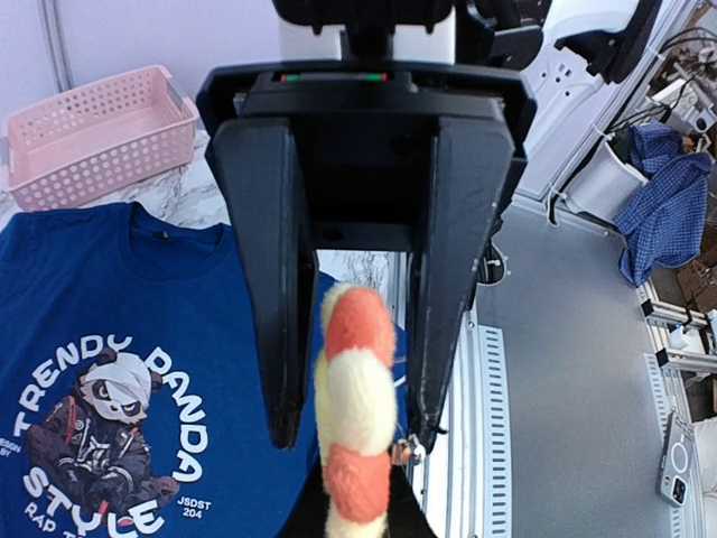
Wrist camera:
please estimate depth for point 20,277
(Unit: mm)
353mm
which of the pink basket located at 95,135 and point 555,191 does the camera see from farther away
point 555,191
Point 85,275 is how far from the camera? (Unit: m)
0.384m
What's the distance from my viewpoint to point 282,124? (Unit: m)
0.087m
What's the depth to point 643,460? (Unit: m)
0.422m
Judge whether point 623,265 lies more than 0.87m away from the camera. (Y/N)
N
